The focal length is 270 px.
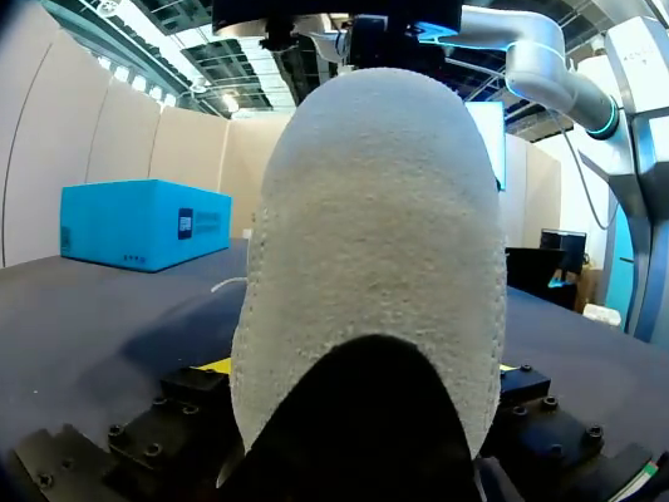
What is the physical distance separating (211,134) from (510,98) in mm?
4722

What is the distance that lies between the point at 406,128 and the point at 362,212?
27 mm

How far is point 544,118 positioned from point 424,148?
4.763 m

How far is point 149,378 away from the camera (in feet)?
0.380

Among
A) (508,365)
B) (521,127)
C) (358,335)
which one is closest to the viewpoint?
(358,335)

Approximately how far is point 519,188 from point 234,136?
287.6 cm

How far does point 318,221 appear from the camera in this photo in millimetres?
62

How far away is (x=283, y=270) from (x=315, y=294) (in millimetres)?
10

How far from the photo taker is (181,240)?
42.2 cm

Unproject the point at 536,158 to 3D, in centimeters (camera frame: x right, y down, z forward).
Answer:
(207.4, -97.9, 204.7)

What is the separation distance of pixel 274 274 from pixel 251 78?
5970 mm

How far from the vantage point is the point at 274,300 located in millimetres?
64

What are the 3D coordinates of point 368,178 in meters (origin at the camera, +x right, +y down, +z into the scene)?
(0.008, -0.017, 0.062)

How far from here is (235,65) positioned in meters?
4.081

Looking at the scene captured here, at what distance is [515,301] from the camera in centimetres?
34.1

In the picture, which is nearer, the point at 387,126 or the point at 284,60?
the point at 387,126

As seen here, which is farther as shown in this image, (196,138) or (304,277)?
(196,138)

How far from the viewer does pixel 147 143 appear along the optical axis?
1810mm

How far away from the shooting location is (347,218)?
0.061 m

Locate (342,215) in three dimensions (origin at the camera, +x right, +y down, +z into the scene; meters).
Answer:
(0.002, -0.008, 0.061)

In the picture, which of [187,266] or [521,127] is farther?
[521,127]

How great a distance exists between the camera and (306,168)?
6.6 centimetres

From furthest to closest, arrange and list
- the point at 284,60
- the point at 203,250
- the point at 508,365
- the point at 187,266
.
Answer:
the point at 284,60 > the point at 203,250 > the point at 187,266 > the point at 508,365
